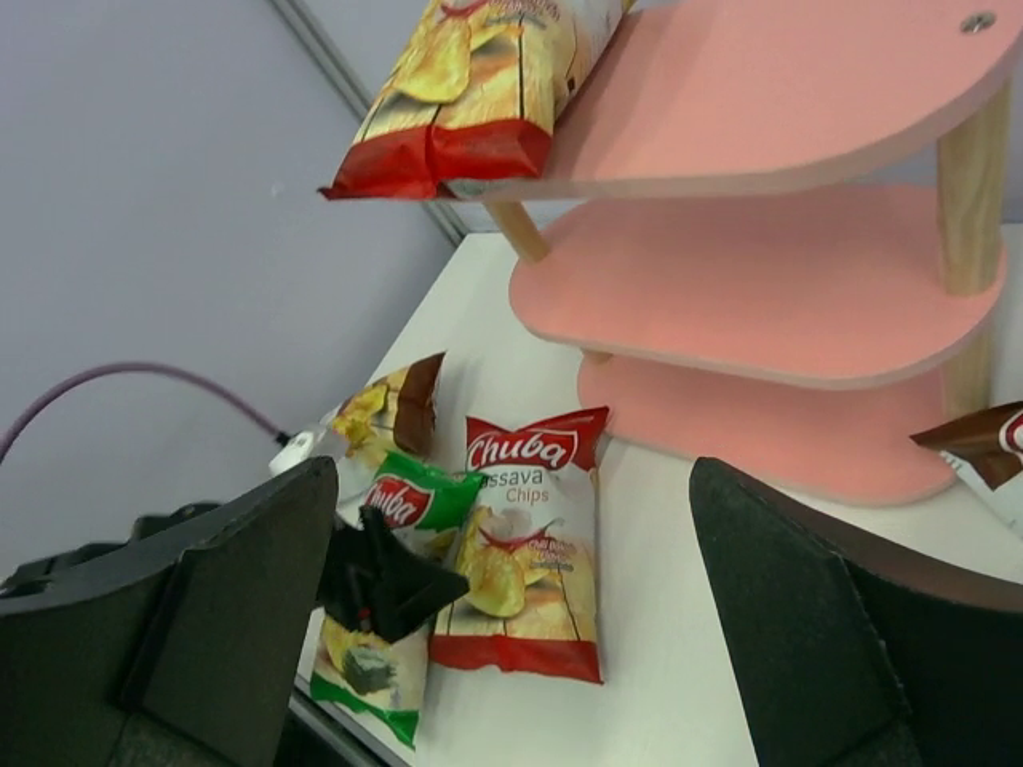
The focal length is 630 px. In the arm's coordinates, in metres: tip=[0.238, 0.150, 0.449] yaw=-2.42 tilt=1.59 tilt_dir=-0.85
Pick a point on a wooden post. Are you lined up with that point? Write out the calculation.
Wooden post: at (975, 147)
Going straight down, the gripper lands at: (749, 714)
Error right in the picture ~ 0.188 m
Error up in the picture ~ 0.208 m
Picture right, in the arm's axes = (cos(yaw), sin(yaw)) = (cos(-2.42), sin(-2.42)) = (-0.751, -0.661)
Picture up, in the arm's axes = (-sin(yaw), cos(yaw)) = (0.661, -0.751)
Move = error right * picture right + error up * picture up = 0.188 * (-0.751, -0.661) + 0.208 * (0.661, -0.751) = (-0.004, -0.280) m
Goal = tip + move = (0.238, 0.150) + (-0.004, -0.280) = (0.234, -0.130) m
Length of the move = sqrt((-0.004)**2 + (-0.280)**2) = 0.280 m
Lined up (within 0.02 m)? 0.280 >= 0.02, so no
